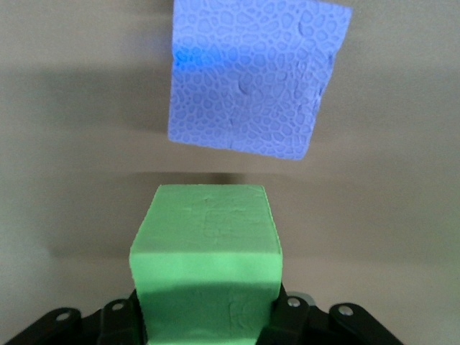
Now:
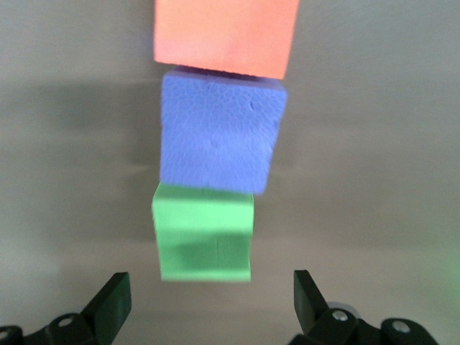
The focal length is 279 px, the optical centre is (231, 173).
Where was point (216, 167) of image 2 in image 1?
[244, 120]
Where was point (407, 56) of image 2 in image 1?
out of view
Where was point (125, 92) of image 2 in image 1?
[128, 35]
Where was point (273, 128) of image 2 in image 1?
[326, 65]
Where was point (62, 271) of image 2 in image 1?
[53, 255]
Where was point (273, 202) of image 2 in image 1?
[302, 183]
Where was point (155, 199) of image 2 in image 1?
moved
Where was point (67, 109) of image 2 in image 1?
[57, 56]
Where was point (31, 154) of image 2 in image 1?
[15, 113]
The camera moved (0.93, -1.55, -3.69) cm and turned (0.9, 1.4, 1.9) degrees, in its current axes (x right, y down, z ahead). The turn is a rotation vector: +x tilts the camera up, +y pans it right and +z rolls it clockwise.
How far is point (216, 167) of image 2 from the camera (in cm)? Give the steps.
Same point in image 1: (244, 120)
Lens distortion: small
Without the rotation = (244, 120) rotated by (-0.9, -1.4, -1.9) degrees = (235, 124)
Shift in y = 124 - 167 = -43 px
Pixels from centre = 124 - 173 = -49 px
Depth = (focal length * move down - pixels from centre * move ahead) / shift = (279 * (-1.55) - (-49) * (-3.69)) / (-43) = (-432.45 - 180.81) / (-43) = -613.26 / (-43) = 14.3 cm
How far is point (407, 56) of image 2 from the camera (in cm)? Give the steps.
Same point in image 1: out of view, so can't triangulate
Depth by eye ~ 17.9 cm
